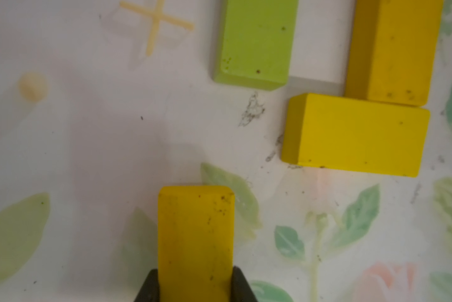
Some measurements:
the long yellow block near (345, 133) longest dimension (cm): 6
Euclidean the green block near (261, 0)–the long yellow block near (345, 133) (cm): 6
